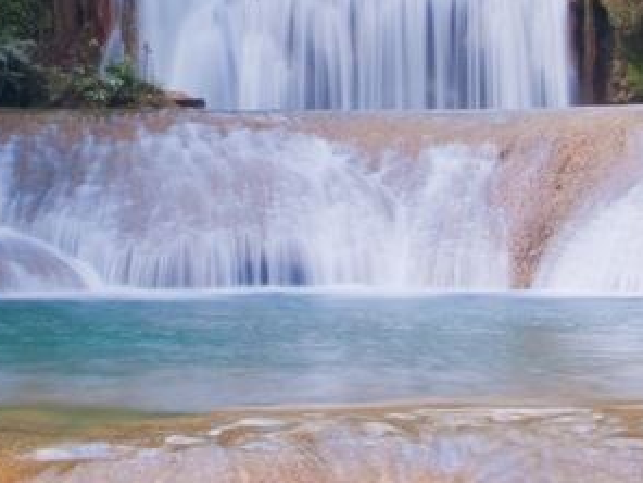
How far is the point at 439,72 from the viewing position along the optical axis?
2133 centimetres

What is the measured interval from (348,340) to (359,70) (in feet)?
38.0

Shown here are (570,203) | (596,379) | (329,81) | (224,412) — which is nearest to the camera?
(224,412)

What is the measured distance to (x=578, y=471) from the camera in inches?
225

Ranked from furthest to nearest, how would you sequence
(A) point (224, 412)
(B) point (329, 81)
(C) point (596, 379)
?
(B) point (329, 81) > (C) point (596, 379) > (A) point (224, 412)

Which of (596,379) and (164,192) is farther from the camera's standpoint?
(164,192)

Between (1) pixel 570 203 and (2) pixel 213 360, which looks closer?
(2) pixel 213 360

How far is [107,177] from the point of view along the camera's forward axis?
1467 centimetres

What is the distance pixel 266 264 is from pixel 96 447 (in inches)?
322

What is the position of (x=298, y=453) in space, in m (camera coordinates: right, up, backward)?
(-0.08, -0.75, -5.93)

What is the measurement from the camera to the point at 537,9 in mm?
21346

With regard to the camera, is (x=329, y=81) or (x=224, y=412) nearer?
(x=224, y=412)

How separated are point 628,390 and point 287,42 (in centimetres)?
1441

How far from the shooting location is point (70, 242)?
14.4 meters

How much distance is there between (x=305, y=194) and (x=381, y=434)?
8.56 m

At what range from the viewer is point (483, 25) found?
839 inches

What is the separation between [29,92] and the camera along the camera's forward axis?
58.2ft

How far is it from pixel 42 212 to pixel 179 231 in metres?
1.32

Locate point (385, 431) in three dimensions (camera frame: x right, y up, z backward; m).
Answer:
(0.24, -0.70, -6.12)

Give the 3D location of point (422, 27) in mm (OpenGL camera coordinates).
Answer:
(1301, 2756, -21328)

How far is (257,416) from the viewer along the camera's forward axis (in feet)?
21.5

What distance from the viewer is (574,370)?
8453 millimetres

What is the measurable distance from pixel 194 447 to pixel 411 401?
159 centimetres
